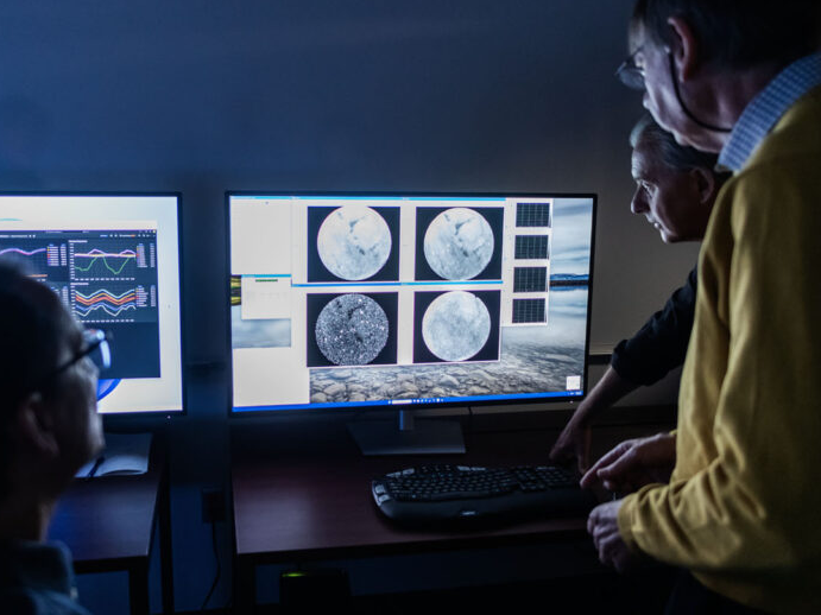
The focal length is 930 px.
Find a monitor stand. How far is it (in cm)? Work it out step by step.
Location: (408, 436)
Edge pixels: (351, 435), (463, 437)
Size in the image = sqrt((463 - 351)**2 + (437 - 435)**2) = 112 px
True size ~ 23.6 cm
Distance = focal length * true size / size in the image = 930 * 23.6 / 112 = 196.0 cm
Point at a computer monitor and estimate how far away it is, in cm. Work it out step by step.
Location: (406, 299)
Edge pixels: (232, 306), (589, 291)
Size in the image = sqrt((589 - 232)**2 + (306 - 291)**2) = 357 px
True size ~ 71.0 cm
Distance = focal length * true size / size in the image = 930 * 71.0 / 357 = 185.0 cm
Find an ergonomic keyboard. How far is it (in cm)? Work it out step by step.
Location: (479, 494)
Edge pixels: (374, 496), (591, 494)
Size in the image = sqrt((591 - 374)**2 + (496 - 494)**2) = 217 px
True size ~ 37.7 cm
Distance = focal length * true size / size in the image = 930 * 37.7 / 217 = 161.6 cm
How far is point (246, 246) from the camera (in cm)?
177.5
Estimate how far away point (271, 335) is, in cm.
180.9
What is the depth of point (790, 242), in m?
1.068
